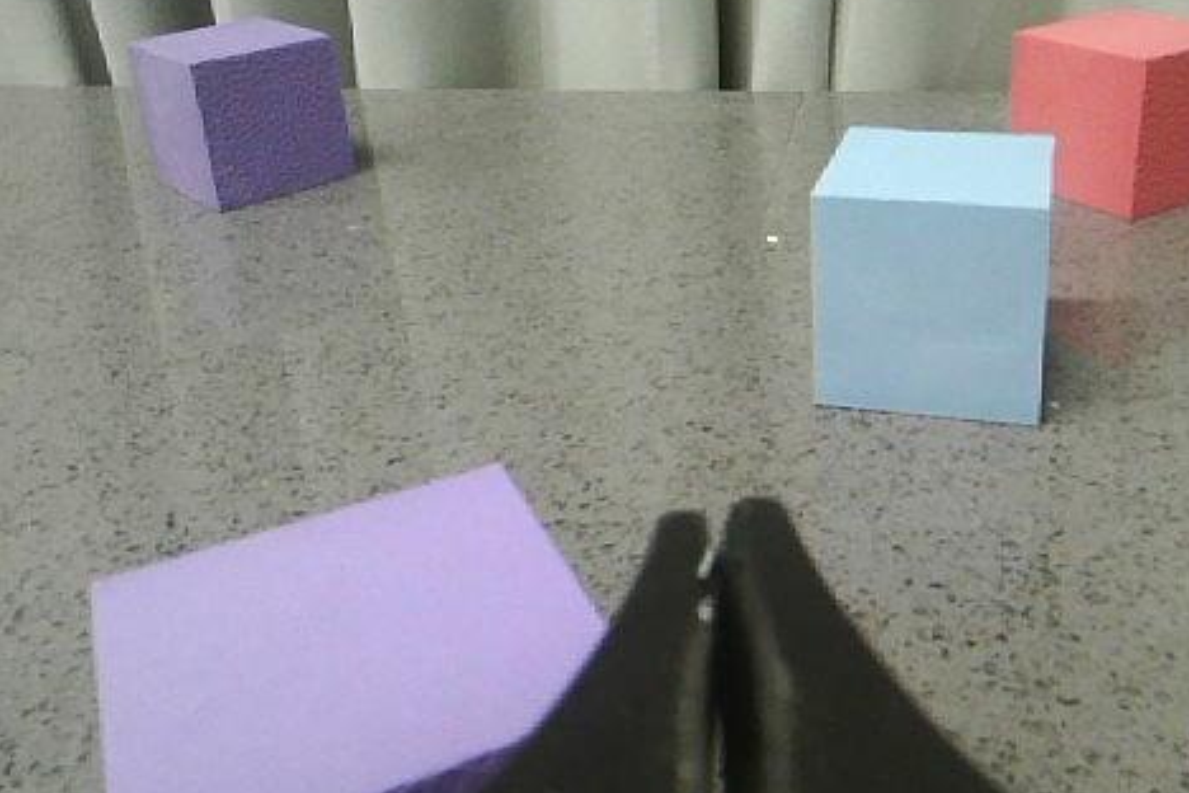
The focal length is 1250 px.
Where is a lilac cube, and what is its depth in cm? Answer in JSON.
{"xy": [323, 679], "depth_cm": 15.9}
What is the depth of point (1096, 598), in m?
0.259
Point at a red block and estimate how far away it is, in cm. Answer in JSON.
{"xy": [1136, 90], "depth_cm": 43.7}
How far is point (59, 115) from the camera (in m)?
0.634
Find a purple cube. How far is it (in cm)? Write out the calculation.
Position in the image: (245, 110)
Edges: (147, 131), (339, 93)
Apparent size = √((339 - 147)² + (131 - 93)²) = 196 px
True size ≈ 7.9 cm
Depth = focal length · true size / apparent size = 1250 · 7.9 / 196 = 50.4 cm
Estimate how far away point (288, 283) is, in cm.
42.7
